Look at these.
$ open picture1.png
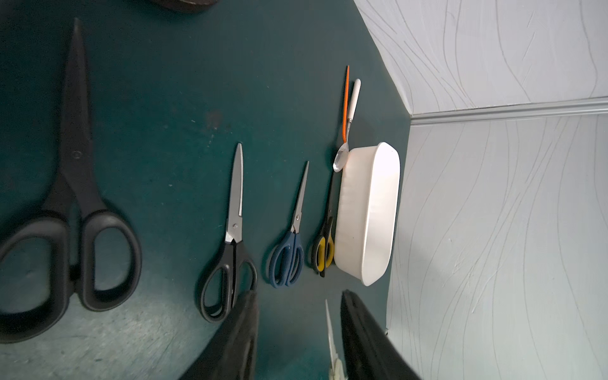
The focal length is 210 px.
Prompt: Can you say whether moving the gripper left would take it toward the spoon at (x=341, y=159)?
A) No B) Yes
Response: A) No

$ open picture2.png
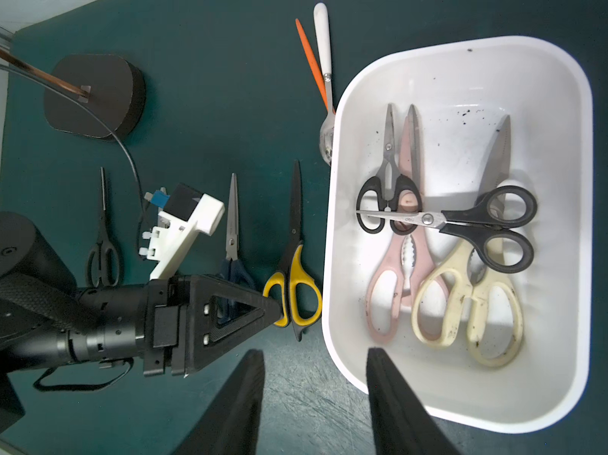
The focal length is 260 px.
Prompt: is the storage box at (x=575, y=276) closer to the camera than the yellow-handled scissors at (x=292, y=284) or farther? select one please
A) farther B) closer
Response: B) closer

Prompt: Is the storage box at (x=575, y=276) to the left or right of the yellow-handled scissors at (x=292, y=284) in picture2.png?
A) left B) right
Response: B) right

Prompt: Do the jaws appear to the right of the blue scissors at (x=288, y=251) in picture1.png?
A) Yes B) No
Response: A) Yes

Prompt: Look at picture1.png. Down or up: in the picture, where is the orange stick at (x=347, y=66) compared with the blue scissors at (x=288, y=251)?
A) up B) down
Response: A) up

